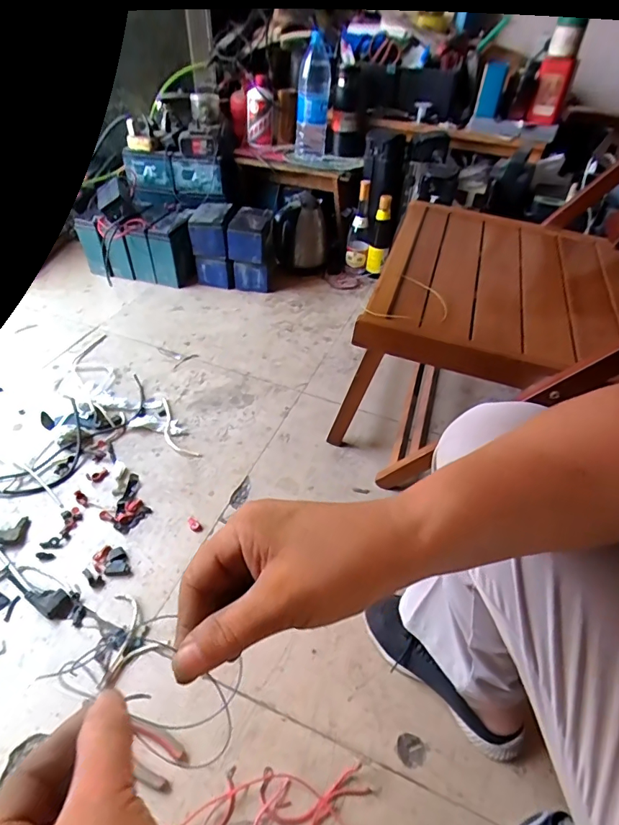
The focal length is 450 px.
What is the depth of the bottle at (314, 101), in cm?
128.8
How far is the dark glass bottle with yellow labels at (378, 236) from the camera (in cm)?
137.8
